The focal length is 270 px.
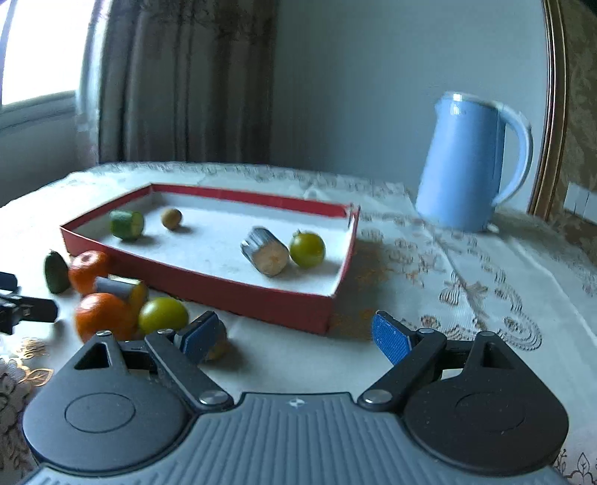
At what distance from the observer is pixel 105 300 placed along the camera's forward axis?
14.7cm

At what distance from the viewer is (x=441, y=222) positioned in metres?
0.433

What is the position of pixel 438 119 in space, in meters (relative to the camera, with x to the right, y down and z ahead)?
(0.260, -0.234, 0.419)

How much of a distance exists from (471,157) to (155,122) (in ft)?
3.183

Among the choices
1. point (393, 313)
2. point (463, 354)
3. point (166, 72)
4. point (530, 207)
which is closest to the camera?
point (463, 354)

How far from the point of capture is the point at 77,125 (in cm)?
70.3

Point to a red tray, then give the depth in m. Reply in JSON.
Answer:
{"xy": [231, 298], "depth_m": 0.199}

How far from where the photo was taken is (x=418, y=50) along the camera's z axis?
877mm

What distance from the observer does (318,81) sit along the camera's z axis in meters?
1.120

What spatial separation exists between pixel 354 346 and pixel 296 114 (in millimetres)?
1262

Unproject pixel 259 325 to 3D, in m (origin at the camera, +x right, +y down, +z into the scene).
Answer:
(-0.027, 0.057, 0.203)

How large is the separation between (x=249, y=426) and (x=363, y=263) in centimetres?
26.4

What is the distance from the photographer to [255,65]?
116.0 centimetres

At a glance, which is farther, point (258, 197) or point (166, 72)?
point (166, 72)

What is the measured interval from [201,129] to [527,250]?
1132 millimetres

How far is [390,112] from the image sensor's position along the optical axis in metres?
1.038

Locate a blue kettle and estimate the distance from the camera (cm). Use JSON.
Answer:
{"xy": [466, 164], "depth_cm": 38.2}

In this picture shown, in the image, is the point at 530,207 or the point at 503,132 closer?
the point at 503,132

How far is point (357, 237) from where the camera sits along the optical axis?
0.355 meters
